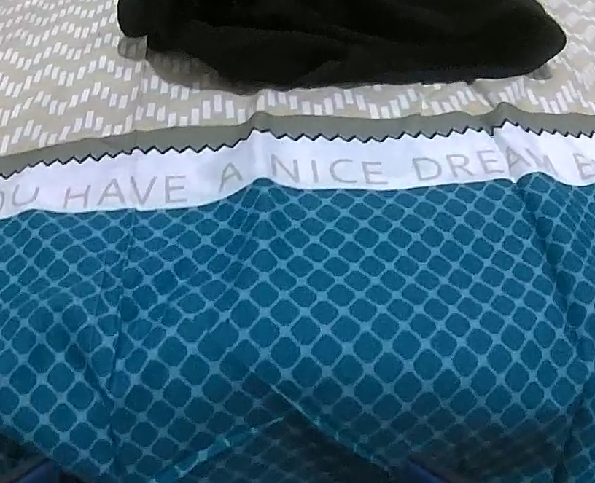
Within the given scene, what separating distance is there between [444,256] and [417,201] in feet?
0.11

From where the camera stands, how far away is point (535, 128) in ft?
0.97

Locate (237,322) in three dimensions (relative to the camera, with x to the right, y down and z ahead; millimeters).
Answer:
(-23, 31, 205)

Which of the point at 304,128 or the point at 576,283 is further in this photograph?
the point at 304,128

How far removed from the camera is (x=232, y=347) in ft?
0.66

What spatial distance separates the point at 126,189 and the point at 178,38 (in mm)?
104

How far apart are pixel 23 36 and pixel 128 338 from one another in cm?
30.1

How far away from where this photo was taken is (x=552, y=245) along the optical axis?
0.778 feet

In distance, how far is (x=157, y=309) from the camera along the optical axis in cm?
21.5

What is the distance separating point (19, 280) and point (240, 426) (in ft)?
0.40

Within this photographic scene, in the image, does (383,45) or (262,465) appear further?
(383,45)

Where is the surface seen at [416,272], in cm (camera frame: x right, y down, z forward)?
(5.1, 1.2, 23.0)

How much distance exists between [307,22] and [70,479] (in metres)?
0.27

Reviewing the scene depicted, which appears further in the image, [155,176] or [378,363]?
[155,176]

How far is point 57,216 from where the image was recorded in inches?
9.76

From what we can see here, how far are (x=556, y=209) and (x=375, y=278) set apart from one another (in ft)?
0.34

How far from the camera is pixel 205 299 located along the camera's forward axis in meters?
0.22

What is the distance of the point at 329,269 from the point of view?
226 millimetres

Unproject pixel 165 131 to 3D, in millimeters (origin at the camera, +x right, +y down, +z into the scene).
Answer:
(-71, -62, 291)

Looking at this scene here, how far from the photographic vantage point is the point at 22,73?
338 millimetres

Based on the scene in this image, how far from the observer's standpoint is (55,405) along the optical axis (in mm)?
193
